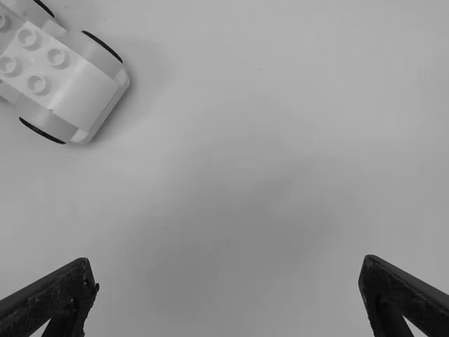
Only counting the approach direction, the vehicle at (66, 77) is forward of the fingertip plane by 7.2 centimetres.
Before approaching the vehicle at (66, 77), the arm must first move 8.0 centimetres left and 5.6 centimetres up.
